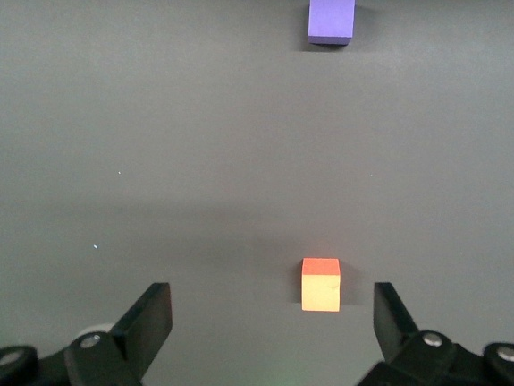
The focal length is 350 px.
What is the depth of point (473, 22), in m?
0.511
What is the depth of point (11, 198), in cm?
62.7
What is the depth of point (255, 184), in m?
0.584
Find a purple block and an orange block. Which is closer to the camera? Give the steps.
Purple block: pixel (332, 16), depth ≈ 47.0 cm
Orange block: pixel (321, 286), depth ≈ 54.4 cm
Depths: 47.0 < 54.4
Closer to the camera: purple block
